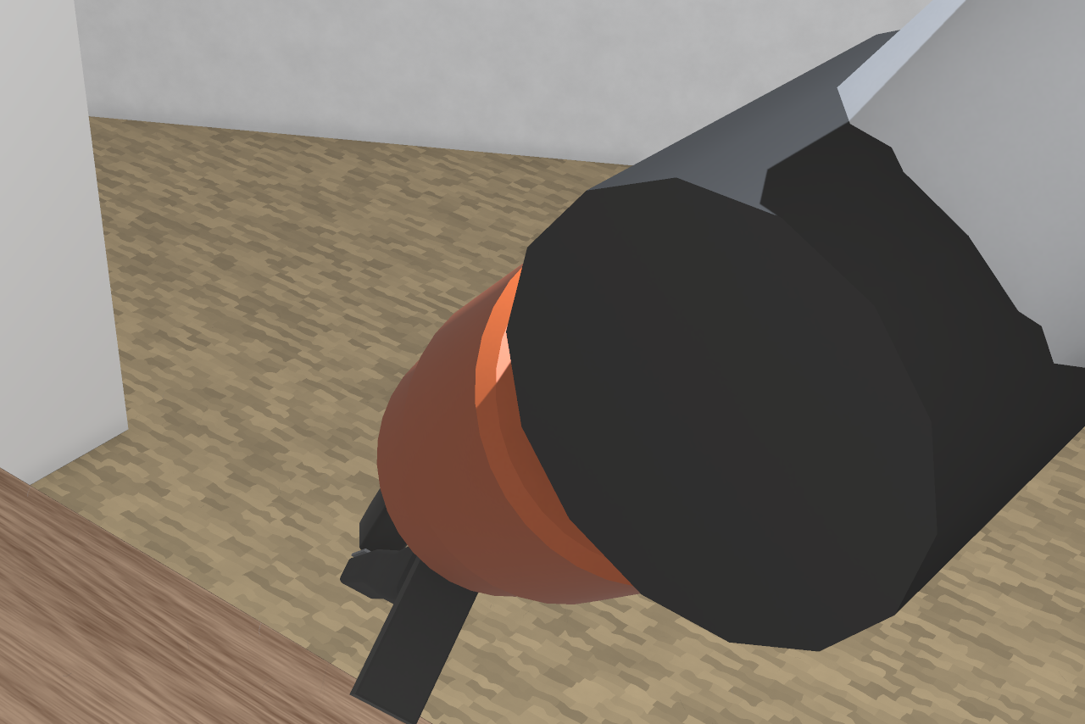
How far apart are pixel 1005,97 and pixel 16,214 in real space, point to point?
A: 789 cm
B: 400 cm
C: 203 cm
C
Checking: how far is pixel 16,214 from my camera right now?
A: 211 cm
B: 103 cm
C: 50 cm
A
More than 600 cm between the camera and pixel 284,480?
A: Yes
B: No
B
Checking: how far is pixel 1060,457 from my camera right now?
A: 405 cm
B: 241 cm
B
Distance from pixel 18,293 to pixel 1060,457?
A: 302 cm
B: 143 cm
B
